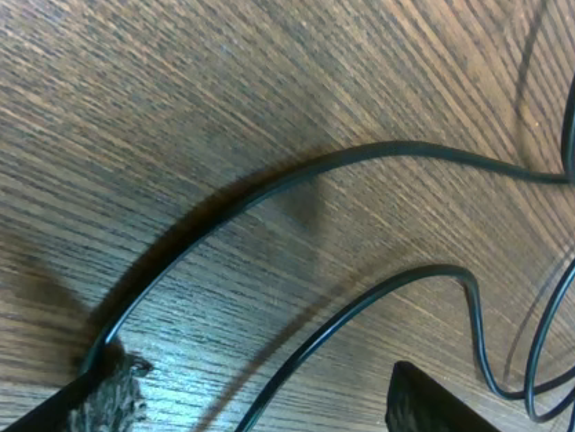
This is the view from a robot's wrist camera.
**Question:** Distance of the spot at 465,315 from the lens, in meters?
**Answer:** approximately 0.163 meters

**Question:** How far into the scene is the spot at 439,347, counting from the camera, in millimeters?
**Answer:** approximately 162 millimeters

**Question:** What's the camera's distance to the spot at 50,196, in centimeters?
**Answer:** approximately 7.3 centimeters

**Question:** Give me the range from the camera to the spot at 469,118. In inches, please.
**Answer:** approximately 4.7 inches

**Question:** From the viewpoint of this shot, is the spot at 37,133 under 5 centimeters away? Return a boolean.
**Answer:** false

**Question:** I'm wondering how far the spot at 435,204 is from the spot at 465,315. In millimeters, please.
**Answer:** approximately 57 millimeters

